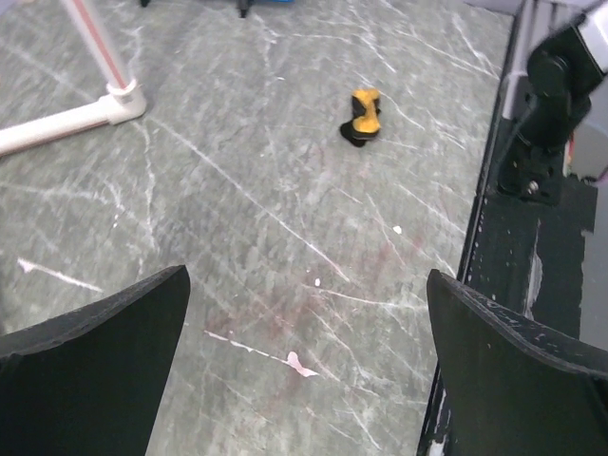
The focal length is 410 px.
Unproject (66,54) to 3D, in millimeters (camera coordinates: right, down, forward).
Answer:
(-327, -239, 578)

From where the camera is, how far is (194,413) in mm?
364

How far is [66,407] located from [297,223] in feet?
1.223

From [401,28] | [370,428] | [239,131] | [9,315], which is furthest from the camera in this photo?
[401,28]

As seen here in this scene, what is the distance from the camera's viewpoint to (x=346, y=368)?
1.244ft

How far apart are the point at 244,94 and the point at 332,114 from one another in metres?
0.119

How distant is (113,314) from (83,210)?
414 mm

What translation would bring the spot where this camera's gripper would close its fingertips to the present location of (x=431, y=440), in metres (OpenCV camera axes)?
(0.110, 0.167, 0.200)

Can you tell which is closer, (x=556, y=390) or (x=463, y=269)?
(x=556, y=390)

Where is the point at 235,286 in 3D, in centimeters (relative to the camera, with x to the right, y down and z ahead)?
(-6.9, 5.9, 41.8)

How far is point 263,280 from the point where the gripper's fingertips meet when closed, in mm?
277

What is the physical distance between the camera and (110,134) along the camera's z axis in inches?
20.12

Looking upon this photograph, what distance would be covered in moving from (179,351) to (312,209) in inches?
7.82

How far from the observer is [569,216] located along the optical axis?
0.444 m

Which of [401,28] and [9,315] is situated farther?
[401,28]

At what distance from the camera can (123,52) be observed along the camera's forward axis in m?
0.579

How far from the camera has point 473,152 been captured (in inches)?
19.41

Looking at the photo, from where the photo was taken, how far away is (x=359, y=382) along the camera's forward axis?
37.3 cm

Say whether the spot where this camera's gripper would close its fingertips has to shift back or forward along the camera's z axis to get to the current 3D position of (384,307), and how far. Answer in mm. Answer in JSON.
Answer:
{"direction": "forward", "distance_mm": 256}

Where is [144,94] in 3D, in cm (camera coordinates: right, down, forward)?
(-20.5, -17.3, 54.1)

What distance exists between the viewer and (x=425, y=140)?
50.3 centimetres

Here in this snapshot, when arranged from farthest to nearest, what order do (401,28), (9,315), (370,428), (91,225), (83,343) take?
(401,28) > (91,225) > (9,315) > (370,428) > (83,343)

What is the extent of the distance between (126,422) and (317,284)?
31.8cm

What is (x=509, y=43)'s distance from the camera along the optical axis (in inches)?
23.19

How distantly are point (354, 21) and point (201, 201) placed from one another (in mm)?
367

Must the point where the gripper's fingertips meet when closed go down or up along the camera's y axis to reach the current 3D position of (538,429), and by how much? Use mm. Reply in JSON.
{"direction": "down", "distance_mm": 18}

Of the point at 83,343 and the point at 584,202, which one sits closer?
the point at 83,343
